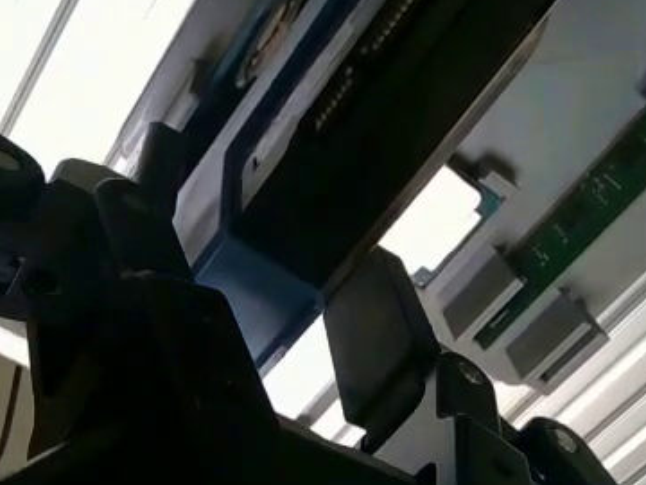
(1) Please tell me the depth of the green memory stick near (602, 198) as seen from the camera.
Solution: About 26.8cm
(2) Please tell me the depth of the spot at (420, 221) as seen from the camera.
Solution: About 26.7cm
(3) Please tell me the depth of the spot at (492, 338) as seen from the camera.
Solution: About 27.8cm
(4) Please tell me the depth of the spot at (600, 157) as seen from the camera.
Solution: About 27.7cm
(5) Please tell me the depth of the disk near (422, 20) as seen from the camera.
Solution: About 10.4cm
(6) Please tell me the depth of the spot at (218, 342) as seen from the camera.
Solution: About 8.7cm
